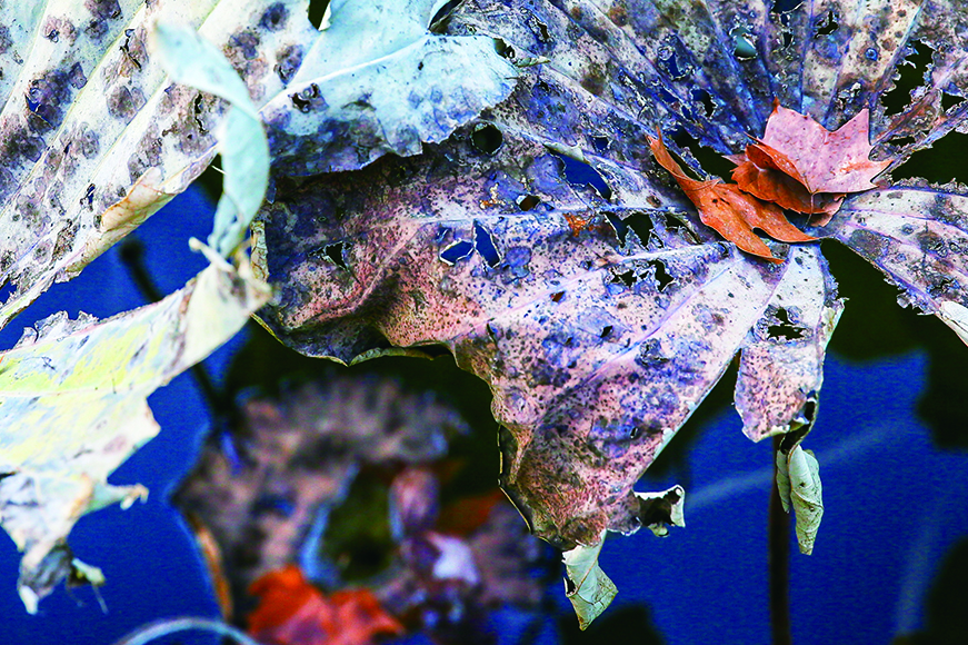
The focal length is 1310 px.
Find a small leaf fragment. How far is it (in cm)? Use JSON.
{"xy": [731, 210], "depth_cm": 47.1}
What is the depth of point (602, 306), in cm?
42.7
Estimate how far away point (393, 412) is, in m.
0.665
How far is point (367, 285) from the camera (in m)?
0.431
